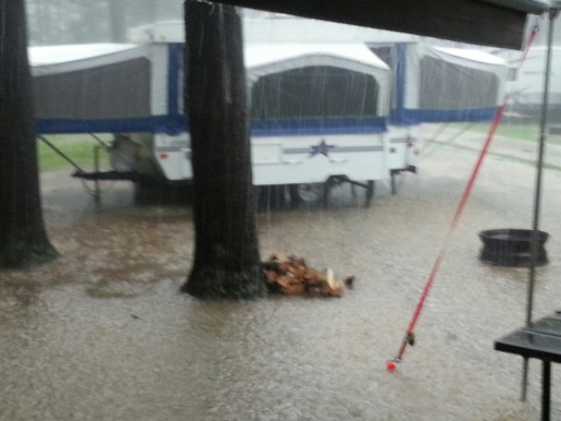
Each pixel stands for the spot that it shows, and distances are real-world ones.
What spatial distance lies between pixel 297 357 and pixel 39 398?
183cm

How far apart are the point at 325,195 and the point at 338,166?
23.9 inches

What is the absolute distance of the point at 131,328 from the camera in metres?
6.91

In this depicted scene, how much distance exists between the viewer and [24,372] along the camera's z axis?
5.78 meters

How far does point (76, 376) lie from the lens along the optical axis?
5.71 meters

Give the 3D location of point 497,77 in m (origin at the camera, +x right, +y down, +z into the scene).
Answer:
(3.36, -2.06, 13.55)

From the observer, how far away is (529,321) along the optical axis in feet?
14.8

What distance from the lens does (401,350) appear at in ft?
19.3

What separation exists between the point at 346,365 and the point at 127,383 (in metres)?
1.49

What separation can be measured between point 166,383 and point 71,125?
524 cm

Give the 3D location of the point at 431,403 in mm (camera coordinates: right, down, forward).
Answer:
(913, 1163, 5291)

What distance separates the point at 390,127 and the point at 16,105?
6.30 metres

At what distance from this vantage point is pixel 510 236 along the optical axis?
9.77 meters

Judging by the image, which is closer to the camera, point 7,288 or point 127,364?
point 127,364

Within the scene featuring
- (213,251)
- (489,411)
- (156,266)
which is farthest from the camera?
(156,266)

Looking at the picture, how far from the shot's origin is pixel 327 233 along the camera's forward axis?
1143 centimetres

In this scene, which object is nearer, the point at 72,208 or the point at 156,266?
the point at 156,266

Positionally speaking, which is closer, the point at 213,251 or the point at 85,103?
the point at 213,251

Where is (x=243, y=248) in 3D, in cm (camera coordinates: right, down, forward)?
(-32, 33, 756)

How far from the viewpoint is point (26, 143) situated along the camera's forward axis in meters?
8.12

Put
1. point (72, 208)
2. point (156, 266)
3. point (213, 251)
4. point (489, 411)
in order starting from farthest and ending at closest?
point (72, 208), point (156, 266), point (213, 251), point (489, 411)

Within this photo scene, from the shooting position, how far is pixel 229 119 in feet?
23.8

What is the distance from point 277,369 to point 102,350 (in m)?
1.33
